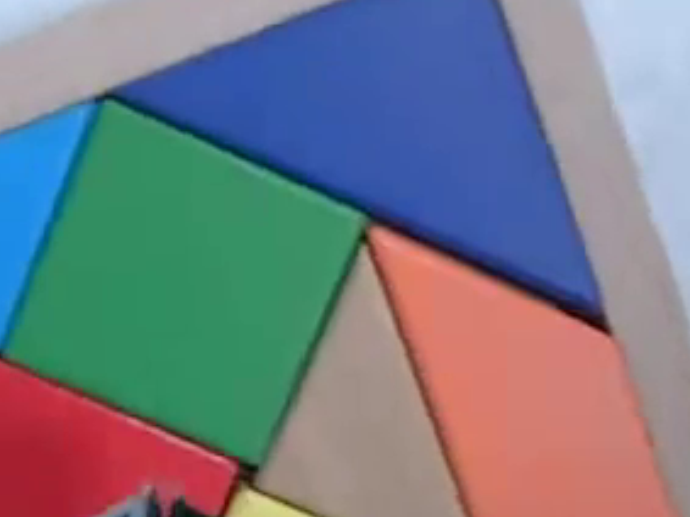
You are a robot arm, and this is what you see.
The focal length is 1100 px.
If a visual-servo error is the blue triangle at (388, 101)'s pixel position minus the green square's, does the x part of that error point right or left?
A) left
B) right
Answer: B) right
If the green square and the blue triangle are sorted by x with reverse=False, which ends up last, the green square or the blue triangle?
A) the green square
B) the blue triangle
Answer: B) the blue triangle
